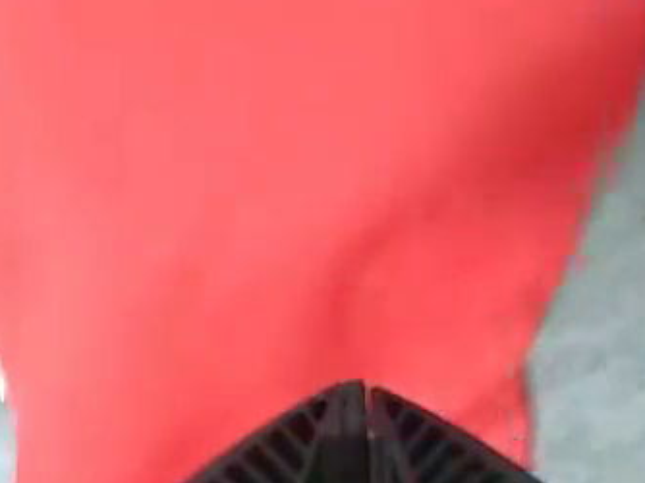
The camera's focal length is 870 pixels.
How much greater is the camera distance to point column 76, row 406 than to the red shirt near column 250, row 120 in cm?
3.3 cm

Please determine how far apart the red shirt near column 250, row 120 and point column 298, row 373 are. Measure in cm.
6.0 cm

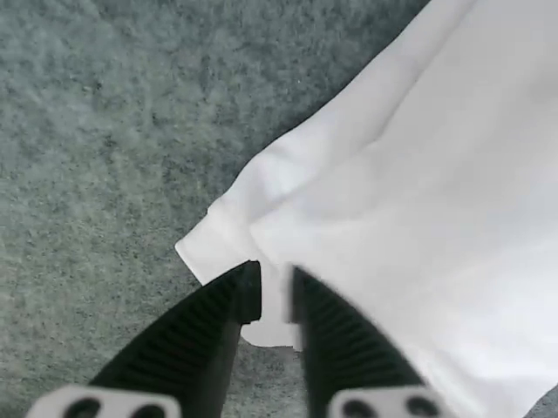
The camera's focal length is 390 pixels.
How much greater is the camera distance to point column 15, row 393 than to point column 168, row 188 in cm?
7.3 cm

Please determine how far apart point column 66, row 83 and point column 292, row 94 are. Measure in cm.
9.5 cm

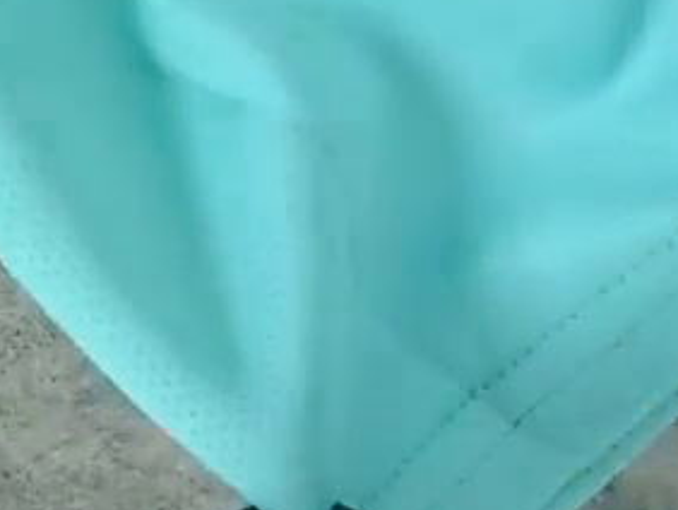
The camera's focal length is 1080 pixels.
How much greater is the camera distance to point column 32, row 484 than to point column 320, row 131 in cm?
5.9 cm

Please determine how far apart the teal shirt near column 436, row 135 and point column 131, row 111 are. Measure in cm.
4.5 cm

